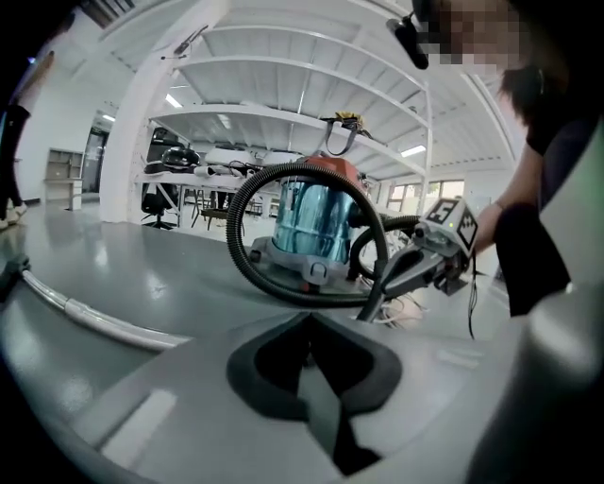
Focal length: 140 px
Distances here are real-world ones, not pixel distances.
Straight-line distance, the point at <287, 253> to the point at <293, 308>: 0.164 meters.
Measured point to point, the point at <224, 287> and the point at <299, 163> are 0.379 meters apart.
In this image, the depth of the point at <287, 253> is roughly 0.431 meters.
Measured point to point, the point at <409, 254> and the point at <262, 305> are 0.332 meters apart.
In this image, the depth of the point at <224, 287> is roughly 0.342 meters.
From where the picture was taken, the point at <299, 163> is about 0.327 meters away.
